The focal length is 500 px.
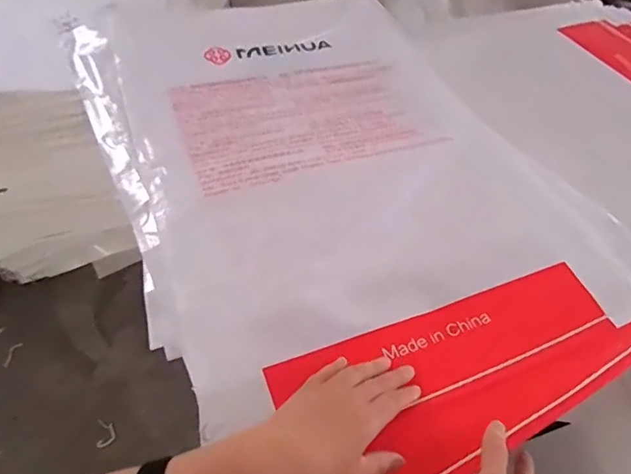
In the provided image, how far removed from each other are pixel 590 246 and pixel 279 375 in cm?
40.9

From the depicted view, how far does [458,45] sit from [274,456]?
860 mm

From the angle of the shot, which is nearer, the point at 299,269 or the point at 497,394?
the point at 497,394

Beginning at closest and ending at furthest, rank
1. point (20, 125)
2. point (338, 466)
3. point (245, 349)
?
point (338, 466) < point (245, 349) < point (20, 125)

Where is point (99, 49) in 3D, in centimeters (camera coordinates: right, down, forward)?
(-35.0, -29.9, 92.5)

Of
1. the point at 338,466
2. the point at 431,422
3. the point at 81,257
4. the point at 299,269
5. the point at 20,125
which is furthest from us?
the point at 81,257

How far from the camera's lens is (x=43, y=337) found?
119.5 cm

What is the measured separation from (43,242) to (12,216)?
8.5 cm

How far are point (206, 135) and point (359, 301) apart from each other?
36.1 centimetres

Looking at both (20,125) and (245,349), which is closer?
(245,349)

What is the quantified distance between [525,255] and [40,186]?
0.901m

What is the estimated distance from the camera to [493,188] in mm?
658

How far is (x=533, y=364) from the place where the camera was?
1.604ft

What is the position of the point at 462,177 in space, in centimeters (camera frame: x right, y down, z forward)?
(20.3, -7.8, 67.2)

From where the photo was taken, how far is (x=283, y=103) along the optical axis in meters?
0.822

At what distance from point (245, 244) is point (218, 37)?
51.5 cm

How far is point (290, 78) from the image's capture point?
34.90 inches

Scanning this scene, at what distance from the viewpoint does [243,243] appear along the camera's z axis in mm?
606

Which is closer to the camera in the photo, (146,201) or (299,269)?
(299,269)

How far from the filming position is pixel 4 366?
115.9 cm

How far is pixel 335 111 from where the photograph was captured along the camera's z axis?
0.818 metres

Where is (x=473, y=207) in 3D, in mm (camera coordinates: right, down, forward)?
(208, -36, 635)

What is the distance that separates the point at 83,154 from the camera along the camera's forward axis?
39.14 inches
